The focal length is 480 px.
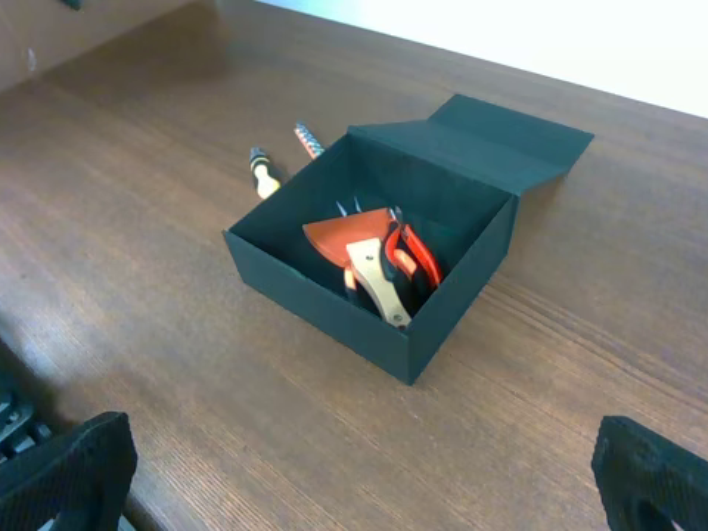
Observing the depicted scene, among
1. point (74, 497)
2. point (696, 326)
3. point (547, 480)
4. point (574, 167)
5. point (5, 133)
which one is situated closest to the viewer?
point (74, 497)

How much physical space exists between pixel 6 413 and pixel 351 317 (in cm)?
29.1

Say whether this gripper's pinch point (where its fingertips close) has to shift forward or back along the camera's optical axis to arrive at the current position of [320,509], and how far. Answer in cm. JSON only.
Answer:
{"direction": "forward", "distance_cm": 25.4}

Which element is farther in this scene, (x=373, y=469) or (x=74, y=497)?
(x=373, y=469)

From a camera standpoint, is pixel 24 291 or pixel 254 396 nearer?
pixel 254 396

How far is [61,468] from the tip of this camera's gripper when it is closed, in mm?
51

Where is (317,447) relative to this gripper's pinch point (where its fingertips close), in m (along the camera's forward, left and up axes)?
(0.284, 0.030, -0.110)

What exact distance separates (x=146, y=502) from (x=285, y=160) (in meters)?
0.42

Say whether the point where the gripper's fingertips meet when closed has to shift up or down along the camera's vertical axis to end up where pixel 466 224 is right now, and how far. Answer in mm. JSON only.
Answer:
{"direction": "up", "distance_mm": 77}

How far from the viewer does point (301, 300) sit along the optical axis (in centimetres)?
43.0

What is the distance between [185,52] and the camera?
873mm

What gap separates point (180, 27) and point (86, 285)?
660mm

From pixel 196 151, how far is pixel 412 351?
45.0 centimetres

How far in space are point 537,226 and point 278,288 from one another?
28.2 cm

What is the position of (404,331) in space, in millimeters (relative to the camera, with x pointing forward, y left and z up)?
(349, -38, -48)

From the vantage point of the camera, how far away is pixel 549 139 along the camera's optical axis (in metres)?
0.60

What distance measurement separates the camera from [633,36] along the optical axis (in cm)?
60.5

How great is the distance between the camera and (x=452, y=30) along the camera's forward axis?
2.498 ft

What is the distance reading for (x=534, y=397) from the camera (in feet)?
1.27

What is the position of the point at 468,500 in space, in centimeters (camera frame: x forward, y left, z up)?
(34.3, -8.3, -17.0)

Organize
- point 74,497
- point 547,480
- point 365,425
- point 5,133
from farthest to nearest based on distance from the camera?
point 5,133 > point 365,425 > point 547,480 > point 74,497

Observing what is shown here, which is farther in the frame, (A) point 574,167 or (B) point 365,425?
(A) point 574,167

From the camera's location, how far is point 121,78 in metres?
0.82

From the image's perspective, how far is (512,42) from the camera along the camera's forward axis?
0.71m

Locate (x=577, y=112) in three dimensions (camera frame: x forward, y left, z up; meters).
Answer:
(0.637, -0.303, 0.207)

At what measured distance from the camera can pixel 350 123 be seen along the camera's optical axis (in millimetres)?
672
